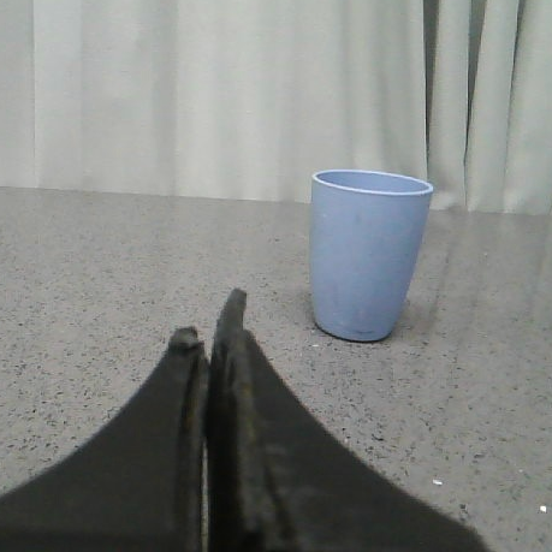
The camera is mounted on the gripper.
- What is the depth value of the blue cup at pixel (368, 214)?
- About 0.36 m
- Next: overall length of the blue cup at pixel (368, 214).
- About 0.12 m
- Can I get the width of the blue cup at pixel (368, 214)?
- About 0.07 m
